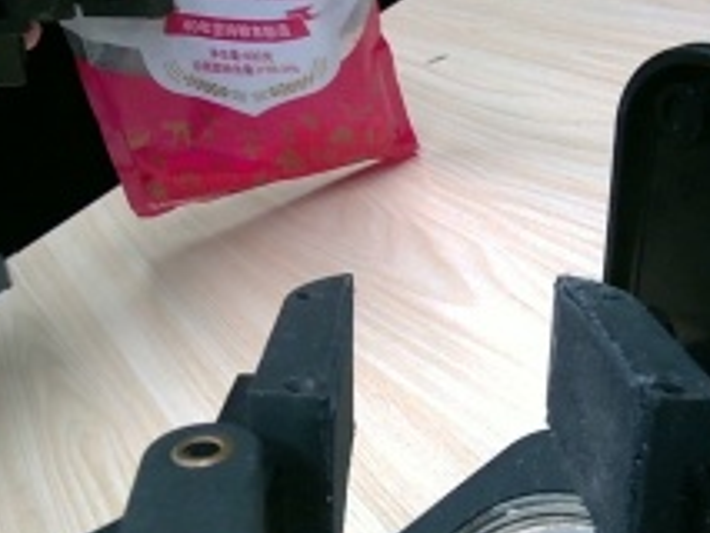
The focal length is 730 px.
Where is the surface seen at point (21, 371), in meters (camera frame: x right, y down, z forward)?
(-0.178, 0.057, 0.394)

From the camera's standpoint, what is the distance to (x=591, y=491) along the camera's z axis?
87 mm

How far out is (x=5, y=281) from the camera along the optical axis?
472 millimetres

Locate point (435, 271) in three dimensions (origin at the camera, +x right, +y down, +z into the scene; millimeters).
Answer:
(37, 3, 335)

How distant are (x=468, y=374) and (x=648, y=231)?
15.7 centimetres

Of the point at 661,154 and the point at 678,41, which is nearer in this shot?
the point at 661,154

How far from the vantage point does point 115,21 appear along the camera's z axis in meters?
0.328

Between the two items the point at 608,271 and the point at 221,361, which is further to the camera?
the point at 221,361

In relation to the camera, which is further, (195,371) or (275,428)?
(195,371)

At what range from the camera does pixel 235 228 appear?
1.385ft

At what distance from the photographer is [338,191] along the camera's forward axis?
41.2cm

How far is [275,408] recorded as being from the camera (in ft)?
0.240

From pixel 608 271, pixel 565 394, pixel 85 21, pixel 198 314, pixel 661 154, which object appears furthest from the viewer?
pixel 198 314

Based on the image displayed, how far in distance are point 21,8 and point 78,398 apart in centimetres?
18.0

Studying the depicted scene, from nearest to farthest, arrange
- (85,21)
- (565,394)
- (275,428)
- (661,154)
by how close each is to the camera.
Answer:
(275,428), (565,394), (661,154), (85,21)

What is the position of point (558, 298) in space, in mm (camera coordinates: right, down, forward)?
(29, 4, 101)

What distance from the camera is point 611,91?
389mm

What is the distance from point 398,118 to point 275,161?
7.1 cm

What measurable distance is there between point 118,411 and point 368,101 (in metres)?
0.198

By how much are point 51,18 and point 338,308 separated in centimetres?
26.2

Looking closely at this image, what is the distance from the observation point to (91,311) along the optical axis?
412 mm

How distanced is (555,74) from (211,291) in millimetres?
233

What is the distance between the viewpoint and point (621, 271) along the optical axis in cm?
14.6
